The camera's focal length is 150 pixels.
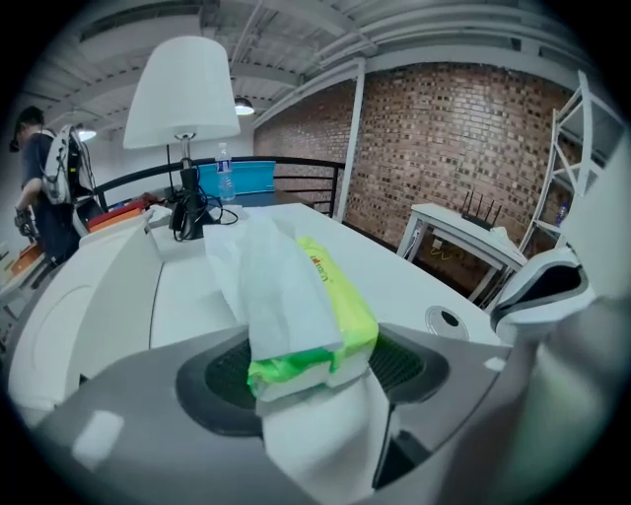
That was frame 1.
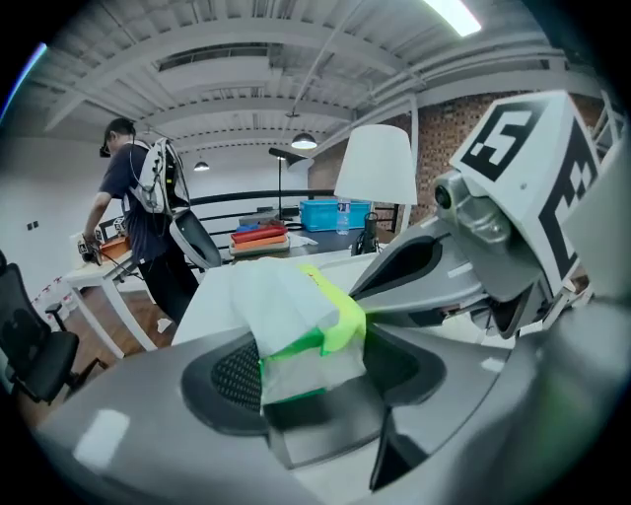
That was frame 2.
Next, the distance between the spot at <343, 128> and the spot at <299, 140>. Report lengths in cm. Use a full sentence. The distance of the spot at <343, 128> from the spot at <299, 140> is about 147.6 cm.
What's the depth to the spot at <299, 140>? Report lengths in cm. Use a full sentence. The spot at <299, 140> sits 250.4 cm from the camera.
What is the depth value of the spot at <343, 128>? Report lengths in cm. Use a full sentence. The depth of the spot at <343, 128> is 306.0 cm.
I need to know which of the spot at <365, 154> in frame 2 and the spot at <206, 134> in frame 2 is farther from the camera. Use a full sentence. Ranking the spot at <365, 154> in frame 2 and the spot at <206, 134> in frame 2 by depth, the farther comes out as the spot at <206, 134> in frame 2.
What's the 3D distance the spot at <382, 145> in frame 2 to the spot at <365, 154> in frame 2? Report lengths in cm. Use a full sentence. Measured point to point, the spot at <382, 145> in frame 2 and the spot at <365, 154> in frame 2 are 4.2 cm apart.
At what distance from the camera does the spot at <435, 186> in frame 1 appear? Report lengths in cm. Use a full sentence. The depth of the spot at <435, 186> in frame 1 is 122.6 cm.
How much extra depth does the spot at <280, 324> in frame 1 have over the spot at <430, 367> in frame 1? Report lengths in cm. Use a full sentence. The range offset of the spot at <280, 324> in frame 1 beyond the spot at <430, 367> in frame 1 is 2.7 cm.
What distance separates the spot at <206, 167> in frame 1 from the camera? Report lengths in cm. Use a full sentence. The spot at <206, 167> in frame 1 sits 50.3 cm from the camera.
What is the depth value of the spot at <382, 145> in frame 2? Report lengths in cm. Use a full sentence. The camera depth at the spot at <382, 145> in frame 2 is 26.4 cm.
